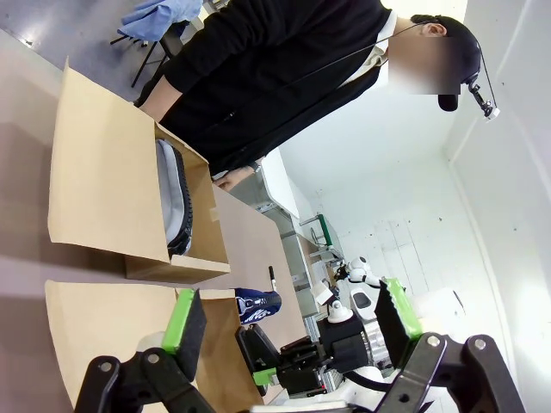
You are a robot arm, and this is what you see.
What's the z-distance of pixel (408, 219) from the camera? Round it.
The z-distance from the camera to pixel (408, 219) is 12 feet.
Which of the two, pixel (355, 204) or pixel (428, 121), is further from the camera?
Comparing pixel (428, 121) and pixel (355, 204), the more distant object is pixel (355, 204).
Does the gap between the lens and pixel (168, 256) exceed 3 feet?
No.
Please report the distance between the lens and pixel (492, 287). Round it.
The range from the camera to pixel (492, 287) is 9 feet.
